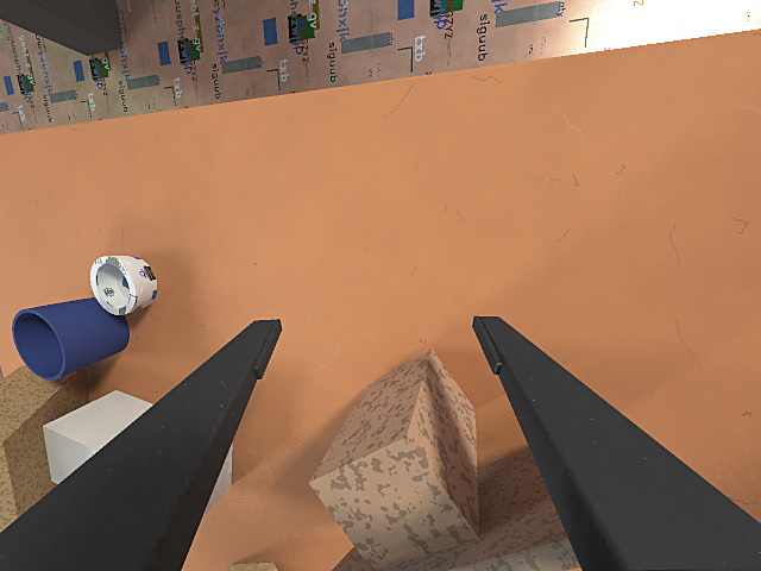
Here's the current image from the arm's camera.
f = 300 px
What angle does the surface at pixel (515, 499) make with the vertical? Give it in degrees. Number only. 24
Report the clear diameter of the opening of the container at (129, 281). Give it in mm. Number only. 29
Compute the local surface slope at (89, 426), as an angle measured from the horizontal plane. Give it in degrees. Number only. 90
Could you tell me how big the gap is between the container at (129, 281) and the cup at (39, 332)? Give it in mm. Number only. 10
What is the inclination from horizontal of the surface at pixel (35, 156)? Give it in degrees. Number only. 0
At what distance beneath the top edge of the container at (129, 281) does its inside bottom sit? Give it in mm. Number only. 12
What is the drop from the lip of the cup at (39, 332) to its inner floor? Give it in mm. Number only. 34
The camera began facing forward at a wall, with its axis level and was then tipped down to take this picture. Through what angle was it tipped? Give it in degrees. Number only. 70
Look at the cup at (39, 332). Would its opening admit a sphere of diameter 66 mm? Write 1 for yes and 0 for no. 0
